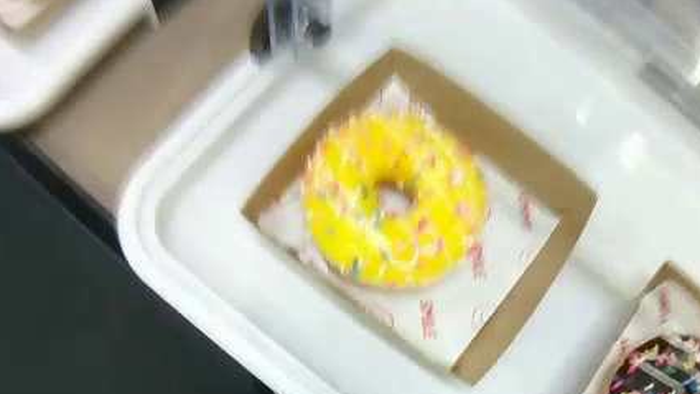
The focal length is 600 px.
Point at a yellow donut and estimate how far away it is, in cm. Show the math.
Location: (382, 251)
Endpoints: (305, 200), (485, 200)
Span in the image = 485 - 305 = 180 px
Physical span ≈ 9.0 cm
Depth = focal length × physical span / span in the image = 600 × 9.0 / 180 = 30.0 cm
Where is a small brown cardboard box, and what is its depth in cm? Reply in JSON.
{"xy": [493, 137], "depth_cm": 32.1}
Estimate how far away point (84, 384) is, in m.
0.28
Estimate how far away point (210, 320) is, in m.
0.28
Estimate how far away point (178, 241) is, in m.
0.29
